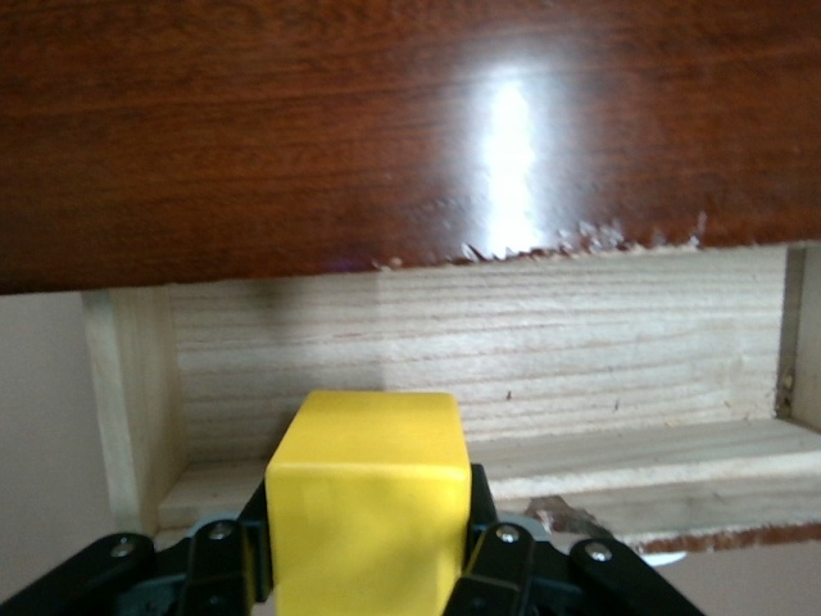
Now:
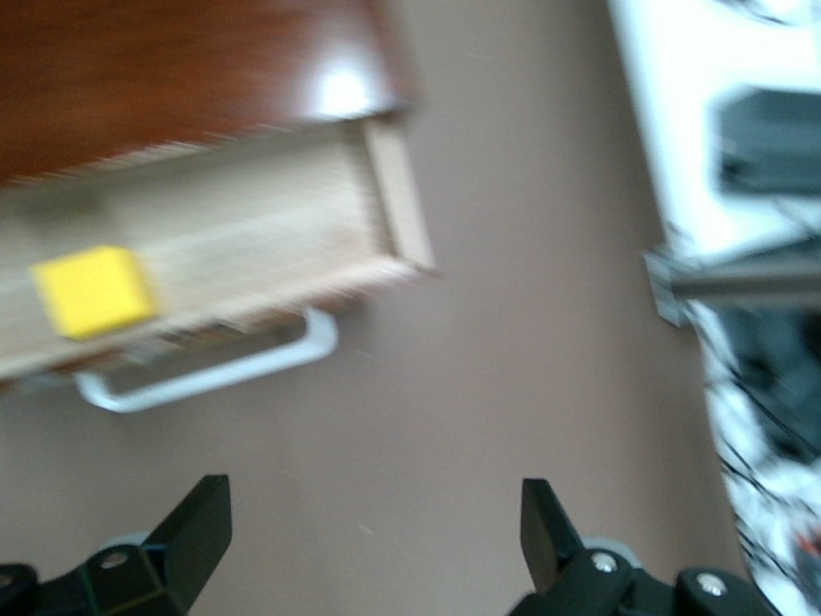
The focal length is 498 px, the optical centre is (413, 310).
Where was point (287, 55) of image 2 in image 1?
out of view
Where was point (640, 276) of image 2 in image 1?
out of view
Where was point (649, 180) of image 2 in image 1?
out of view
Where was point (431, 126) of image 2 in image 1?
hidden
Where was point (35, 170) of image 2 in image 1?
[431, 250]
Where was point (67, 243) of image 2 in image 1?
[346, 305]
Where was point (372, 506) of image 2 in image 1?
out of view
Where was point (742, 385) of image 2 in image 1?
out of view
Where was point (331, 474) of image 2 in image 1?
out of view
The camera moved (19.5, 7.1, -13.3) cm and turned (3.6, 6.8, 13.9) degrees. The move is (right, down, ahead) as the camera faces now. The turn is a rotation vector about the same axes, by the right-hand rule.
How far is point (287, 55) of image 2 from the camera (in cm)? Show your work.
Same point in image 1: out of view, so can't triangulate
Depth ≈ 30.4 cm
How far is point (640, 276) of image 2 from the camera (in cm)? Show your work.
Same point in image 1: out of view, so can't triangulate
Depth ≈ 60.5 cm
